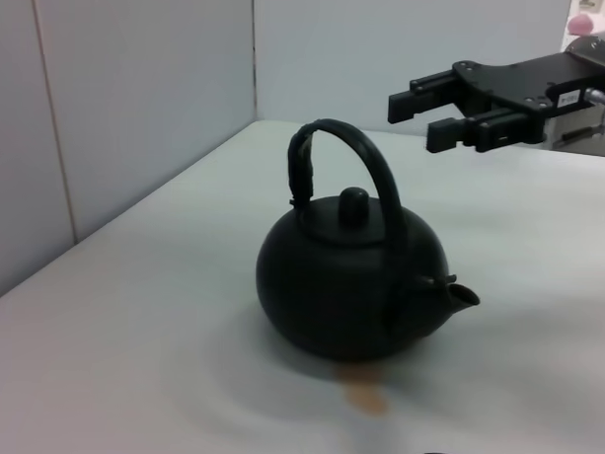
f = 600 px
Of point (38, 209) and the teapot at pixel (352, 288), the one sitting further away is point (38, 209).
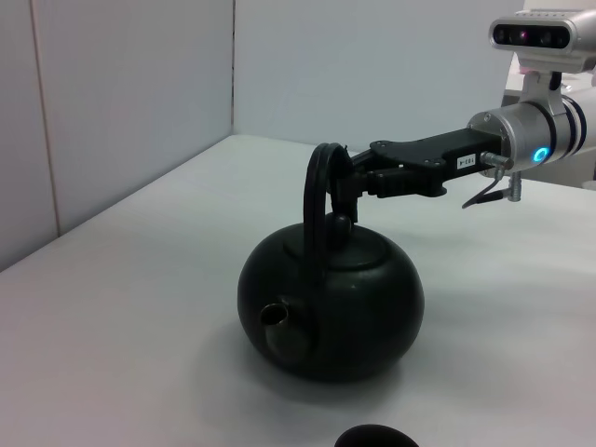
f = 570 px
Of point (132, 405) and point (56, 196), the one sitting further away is point (56, 196).
